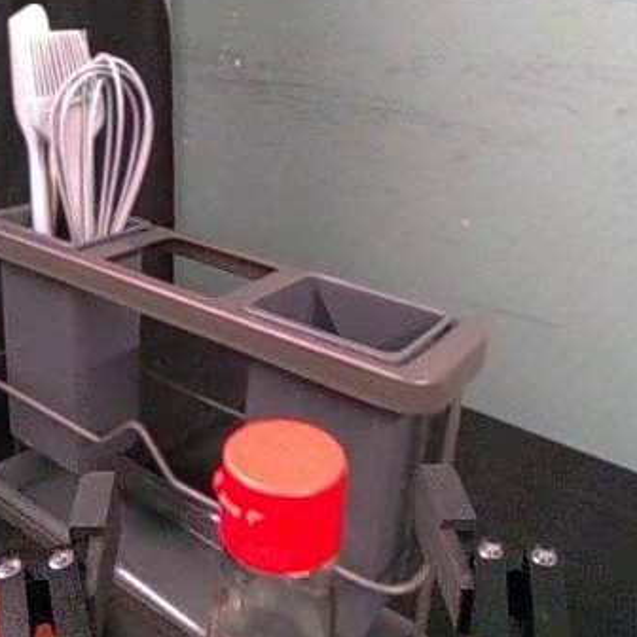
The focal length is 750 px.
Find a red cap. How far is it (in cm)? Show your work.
Pixel: (283, 476)
Opposite edges: (280, 419), (280, 573)
Size in the image = 573 - 419 = 154 px
Actual size ≈ 3.4 cm
Depth = focal length × actual size / size in the image = 750 × 3.4 / 154 = 16.6 cm
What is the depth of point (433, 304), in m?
0.858
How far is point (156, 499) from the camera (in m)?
0.396
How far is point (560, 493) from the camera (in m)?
0.436
